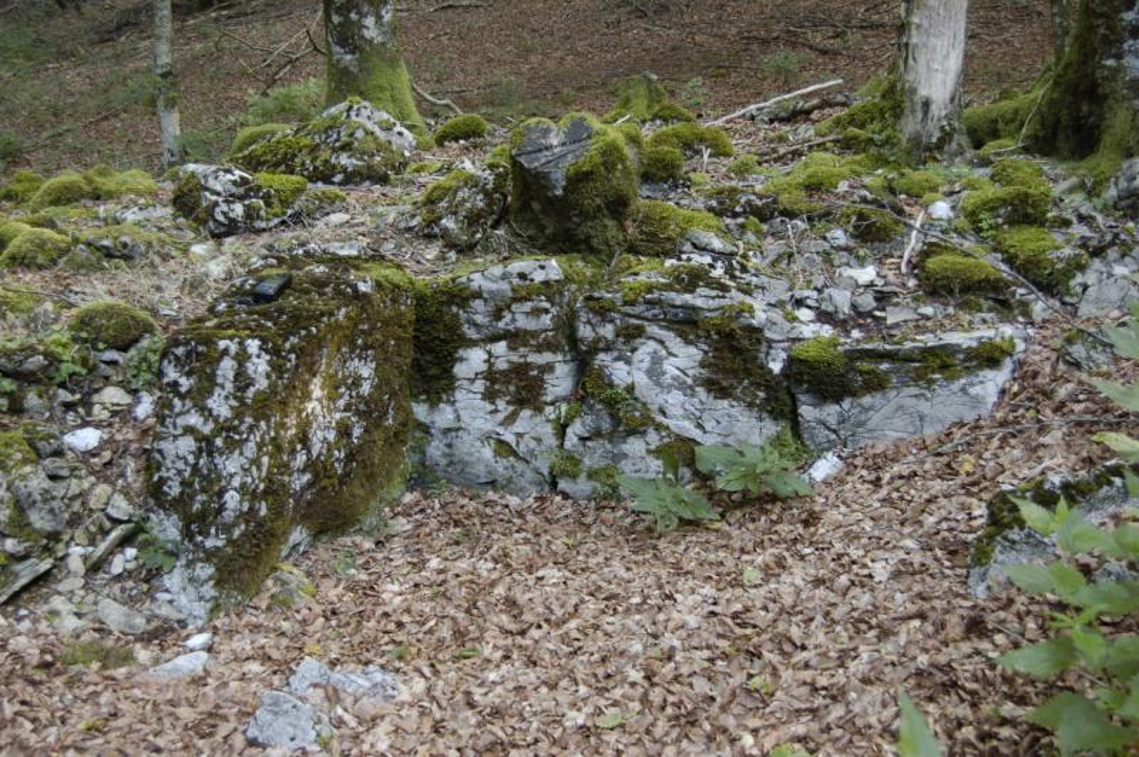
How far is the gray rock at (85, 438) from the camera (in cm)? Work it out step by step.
Edge pixels: (63, 443), (103, 434)
Actual size ≈ 25.1 cm
Size in the image = √((103 − 63)² + (443 − 434)²) = 41 px
Focal length ≈ 770 px
Distance = focal length × actual size / size in the image = 770 × 25.1 / 41 = 471.4 cm
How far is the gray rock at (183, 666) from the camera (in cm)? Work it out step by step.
Edge pixels: (149, 672), (208, 660)
Actual size ≈ 30.6 cm
Size in the image = √((208 − 149)² + (672 − 660)²) = 60 px
Distance = focal length × actual size / size in the image = 770 × 30.6 / 60 = 392.7 cm
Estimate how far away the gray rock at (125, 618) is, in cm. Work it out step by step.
Edge pixels: (96, 606), (146, 629)
Actual size ≈ 29.9 cm
Size in the image = √((146 − 96)² + (629 − 606)²) = 55 px
Distance = focal length × actual size / size in the image = 770 × 29.9 / 55 = 418.6 cm
